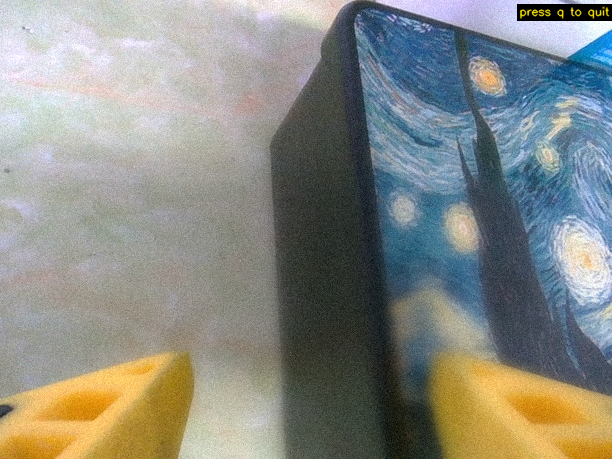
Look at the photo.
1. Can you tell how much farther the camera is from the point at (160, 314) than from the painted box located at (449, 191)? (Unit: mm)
Around 39 mm
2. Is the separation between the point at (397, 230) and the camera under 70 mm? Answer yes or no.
No
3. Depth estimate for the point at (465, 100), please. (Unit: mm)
Around 127 mm
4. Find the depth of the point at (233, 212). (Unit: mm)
Around 175 mm
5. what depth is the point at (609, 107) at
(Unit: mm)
Around 161 mm
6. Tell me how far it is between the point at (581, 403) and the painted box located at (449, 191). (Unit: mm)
Around 64 mm
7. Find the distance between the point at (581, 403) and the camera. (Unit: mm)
Around 65 mm
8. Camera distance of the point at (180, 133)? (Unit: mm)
Around 176 mm
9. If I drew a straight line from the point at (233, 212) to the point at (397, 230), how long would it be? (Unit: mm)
Around 94 mm
